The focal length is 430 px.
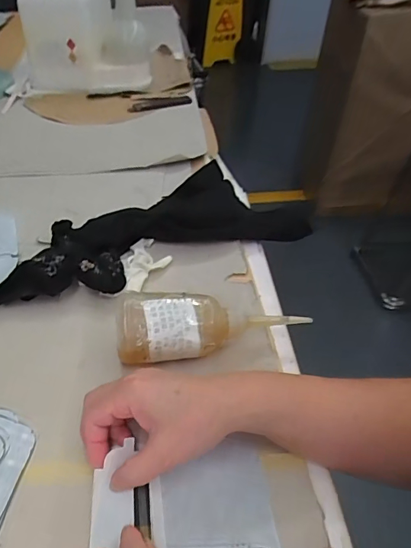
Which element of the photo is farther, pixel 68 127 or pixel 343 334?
pixel 343 334

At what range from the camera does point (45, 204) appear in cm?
59.5

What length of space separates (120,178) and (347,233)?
56.83 inches

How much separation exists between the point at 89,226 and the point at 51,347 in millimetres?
172

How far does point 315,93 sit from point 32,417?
1.89m

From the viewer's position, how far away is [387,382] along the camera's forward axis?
0.36m

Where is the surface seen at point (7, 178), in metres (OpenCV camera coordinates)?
(-0.296, -0.139, 0.635)

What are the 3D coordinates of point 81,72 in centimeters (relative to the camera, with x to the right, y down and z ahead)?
(-24.9, -38.6, 89.5)

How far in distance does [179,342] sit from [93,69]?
72.1 cm

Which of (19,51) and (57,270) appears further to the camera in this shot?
(19,51)

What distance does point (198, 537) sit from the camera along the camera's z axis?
280 mm

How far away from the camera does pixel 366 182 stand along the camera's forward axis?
2.03 m

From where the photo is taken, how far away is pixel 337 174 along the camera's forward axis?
6.519 ft

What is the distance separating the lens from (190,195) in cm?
56.1

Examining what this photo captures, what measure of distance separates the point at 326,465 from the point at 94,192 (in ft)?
1.55

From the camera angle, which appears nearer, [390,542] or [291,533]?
[291,533]

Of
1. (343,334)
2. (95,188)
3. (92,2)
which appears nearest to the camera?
(95,188)

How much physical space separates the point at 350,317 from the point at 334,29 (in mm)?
982

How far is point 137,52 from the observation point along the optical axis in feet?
2.97

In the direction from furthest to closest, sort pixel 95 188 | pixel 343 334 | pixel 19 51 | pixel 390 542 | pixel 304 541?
pixel 343 334, pixel 19 51, pixel 390 542, pixel 95 188, pixel 304 541

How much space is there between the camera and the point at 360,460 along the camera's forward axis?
32.8cm

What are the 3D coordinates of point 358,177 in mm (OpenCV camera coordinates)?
(630, -383, 2028)

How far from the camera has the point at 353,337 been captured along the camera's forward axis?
161.3 cm
